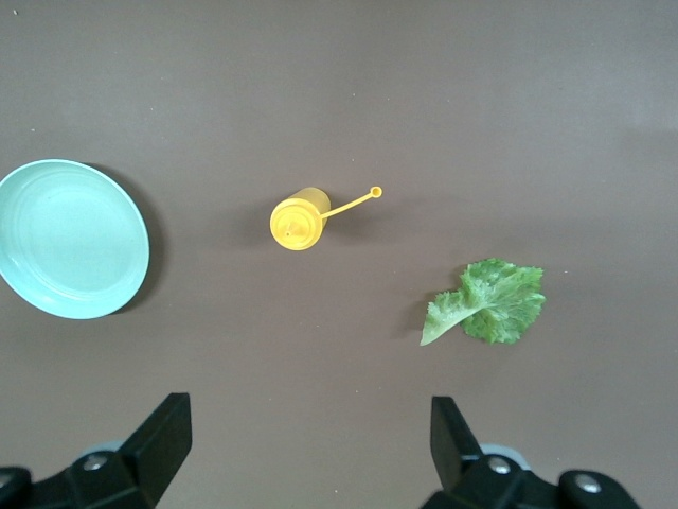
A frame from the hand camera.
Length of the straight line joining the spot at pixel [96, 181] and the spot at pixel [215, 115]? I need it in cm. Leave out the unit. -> 16
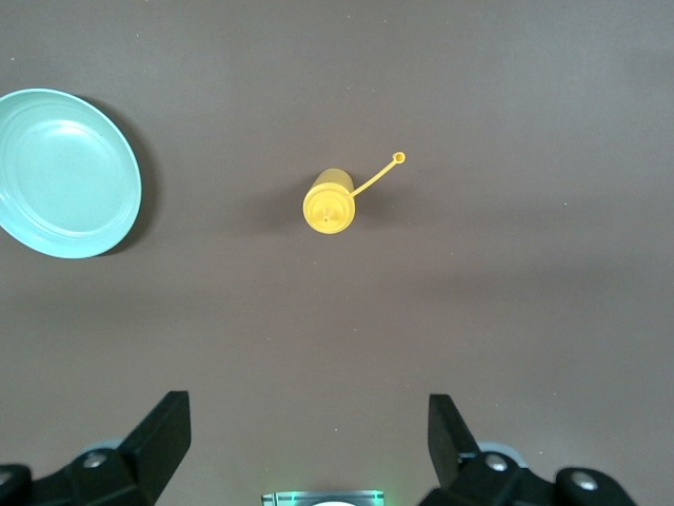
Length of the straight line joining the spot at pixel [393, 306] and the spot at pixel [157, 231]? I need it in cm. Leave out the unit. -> 32
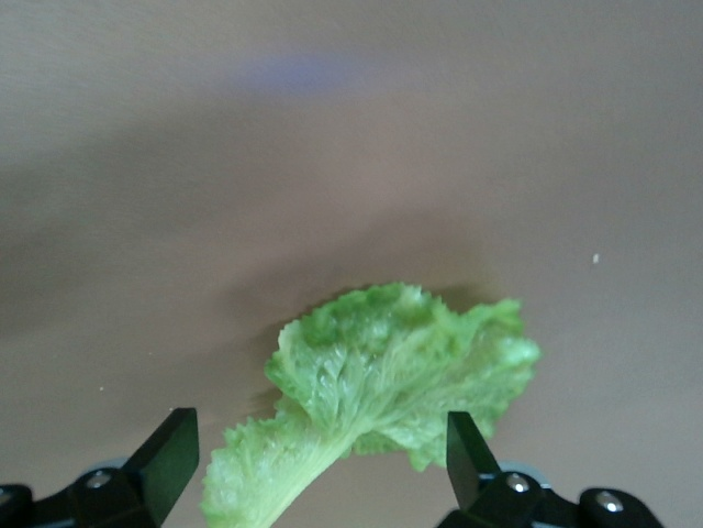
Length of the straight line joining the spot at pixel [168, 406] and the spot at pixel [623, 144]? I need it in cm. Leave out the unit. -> 21
